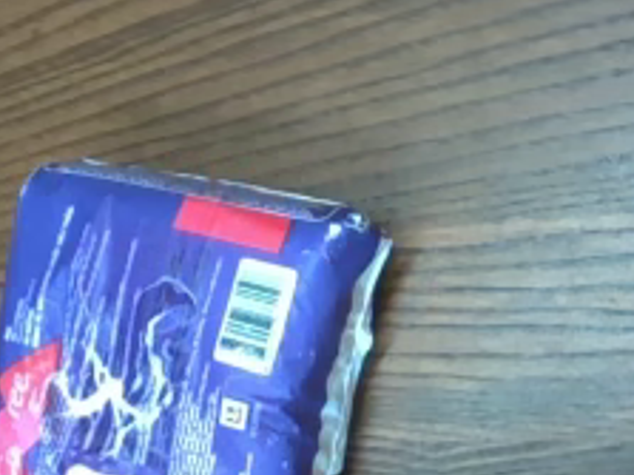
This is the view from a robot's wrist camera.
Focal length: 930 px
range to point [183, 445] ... 0.281 meters
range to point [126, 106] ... 0.374 meters
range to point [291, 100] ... 0.350 meters
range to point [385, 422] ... 0.321 meters
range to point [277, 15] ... 0.357 meters
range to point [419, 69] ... 0.335 meters
